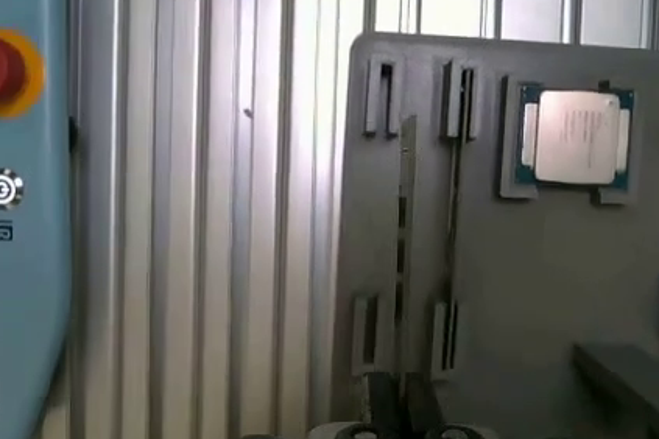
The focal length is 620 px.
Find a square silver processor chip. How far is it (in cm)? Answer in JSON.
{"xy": [575, 131], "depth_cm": 27.8}
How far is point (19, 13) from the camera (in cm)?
25.7
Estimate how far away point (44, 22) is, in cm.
25.8
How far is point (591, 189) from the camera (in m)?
0.29
